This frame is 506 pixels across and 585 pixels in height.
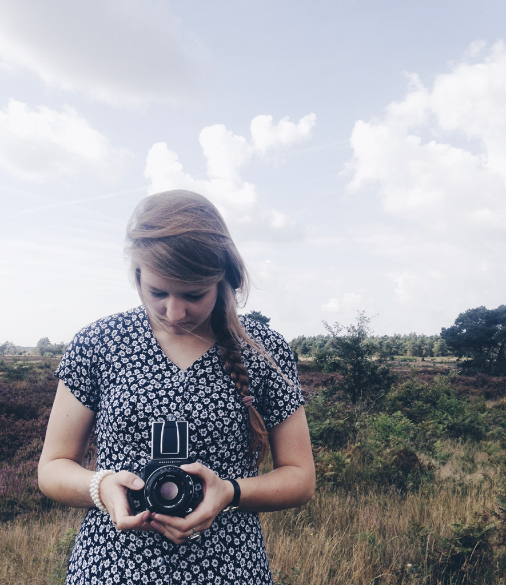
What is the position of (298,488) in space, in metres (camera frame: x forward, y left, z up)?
(1.56, -0.17, -0.73)

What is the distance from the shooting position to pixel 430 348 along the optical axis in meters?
47.4

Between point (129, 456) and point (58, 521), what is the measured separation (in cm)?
439

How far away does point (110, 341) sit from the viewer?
63.2 inches

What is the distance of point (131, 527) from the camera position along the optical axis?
1248 mm

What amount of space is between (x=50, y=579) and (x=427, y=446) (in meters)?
6.41

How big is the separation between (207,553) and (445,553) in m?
3.28

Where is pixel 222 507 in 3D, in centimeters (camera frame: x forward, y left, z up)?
(134, 10, -68)

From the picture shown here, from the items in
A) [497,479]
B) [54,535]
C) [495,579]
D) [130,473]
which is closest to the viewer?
[130,473]

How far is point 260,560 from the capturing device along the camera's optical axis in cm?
155

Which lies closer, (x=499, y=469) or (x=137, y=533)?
(x=137, y=533)

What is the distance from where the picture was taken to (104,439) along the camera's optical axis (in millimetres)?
1485

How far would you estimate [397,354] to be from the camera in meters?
47.3

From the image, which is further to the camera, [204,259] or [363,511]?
[363,511]

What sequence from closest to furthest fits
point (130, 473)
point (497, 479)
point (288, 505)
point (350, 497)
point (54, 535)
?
point (130, 473) < point (288, 505) < point (54, 535) < point (350, 497) < point (497, 479)

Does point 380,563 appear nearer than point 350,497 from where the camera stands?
Yes

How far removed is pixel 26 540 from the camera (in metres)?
4.26

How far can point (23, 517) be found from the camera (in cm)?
518

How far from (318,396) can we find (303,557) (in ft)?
27.5

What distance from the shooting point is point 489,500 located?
17.7ft

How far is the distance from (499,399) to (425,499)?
1262 cm

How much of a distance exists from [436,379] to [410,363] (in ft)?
64.7

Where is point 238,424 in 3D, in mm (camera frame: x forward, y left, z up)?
(1523, 52, -479)
